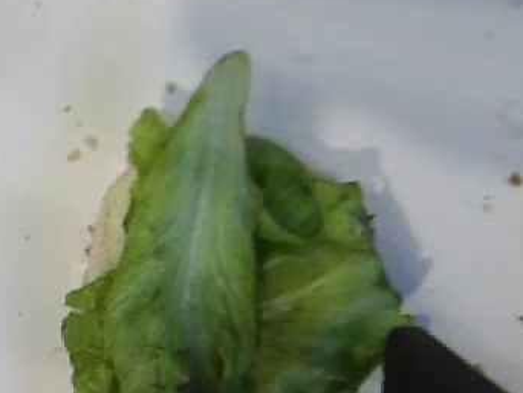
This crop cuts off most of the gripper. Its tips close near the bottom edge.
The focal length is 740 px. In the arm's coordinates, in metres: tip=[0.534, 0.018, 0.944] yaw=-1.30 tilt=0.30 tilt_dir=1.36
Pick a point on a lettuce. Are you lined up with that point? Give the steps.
Lettuce: at (227, 294)
Spot straight below the gripper: (248, 230)
Error right in the image ≈ -0.005 m
Error up in the image ≈ -0.016 m
Image right, in the arm's axes = (cos(yaw), sin(yaw)) = (cos(-1.30), sin(-1.30)) = (0.267, -0.964)
Image up, in the arm's axes = (-sin(yaw), cos(yaw)) = (0.964, 0.267)
Move = error right × image right + error up × image up = -0.005 × (0.267, -0.964) + (-0.016) × (0.964, 0.267) = (-0.017, 0.001) m
New position = tip + move = (0.534, 0.018) + (-0.017, 0.001) = (0.517, 0.019) m
Distance to move = √((-0.017)² + 0.001²) = 0.017 m
Lined up (within 0.02 m)? 0.017 < 0.02, so yes
